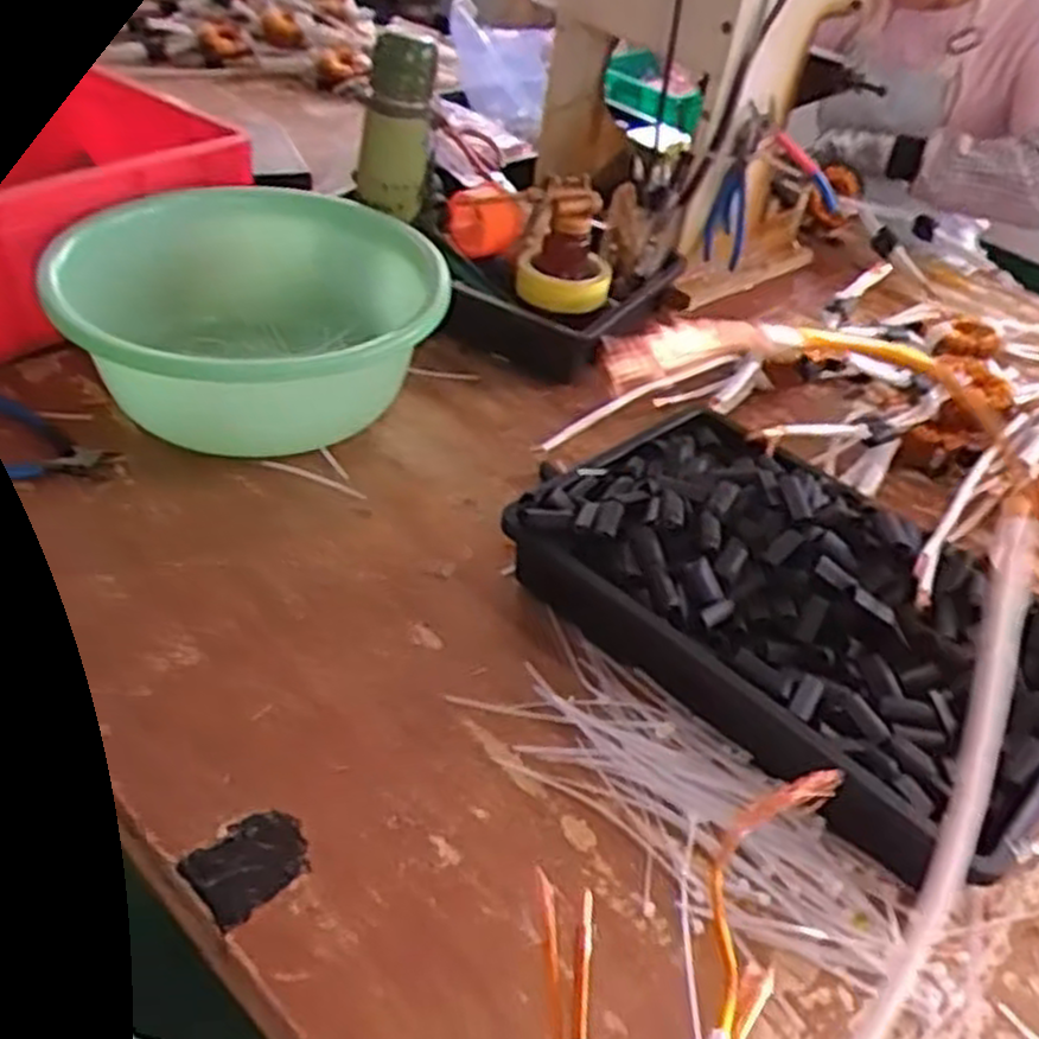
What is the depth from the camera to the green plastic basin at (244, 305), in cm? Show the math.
Edge pixels: (37, 293), (453, 293)
Actual span parallel to the image plane ≈ 33.8 cm
Apparent span = 453 − 37 = 416 px
Focal length ≈ 930 px
Depth = focal length × actual span / apparent span = 930 × 33.8 / 416 = 75.6 cm
